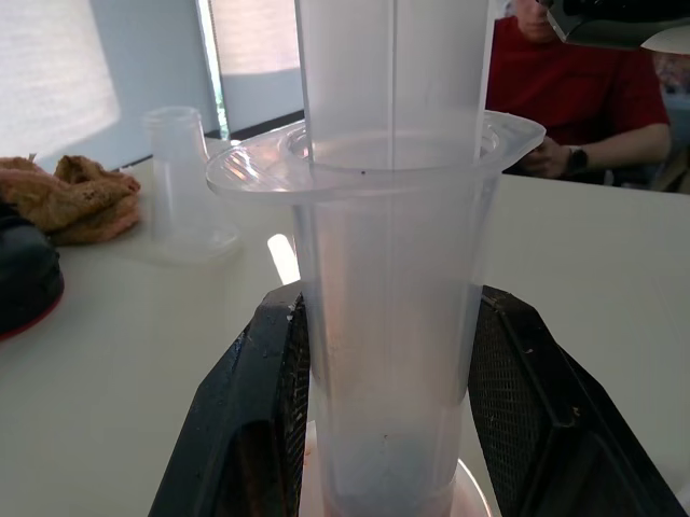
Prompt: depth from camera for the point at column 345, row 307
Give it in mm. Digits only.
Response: 78

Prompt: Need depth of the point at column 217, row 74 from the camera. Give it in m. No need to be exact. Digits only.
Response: 0.99

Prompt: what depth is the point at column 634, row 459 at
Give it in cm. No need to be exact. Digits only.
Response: 6

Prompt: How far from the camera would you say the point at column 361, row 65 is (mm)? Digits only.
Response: 64

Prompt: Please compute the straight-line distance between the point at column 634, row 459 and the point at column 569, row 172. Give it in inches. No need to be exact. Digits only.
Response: 38

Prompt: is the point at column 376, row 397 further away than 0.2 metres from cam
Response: No.

